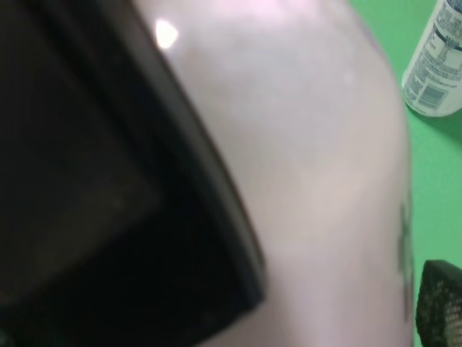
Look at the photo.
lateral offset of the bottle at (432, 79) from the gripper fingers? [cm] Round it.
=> That's 13 cm right.
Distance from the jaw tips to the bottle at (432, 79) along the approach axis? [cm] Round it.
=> Estimated 19 cm.
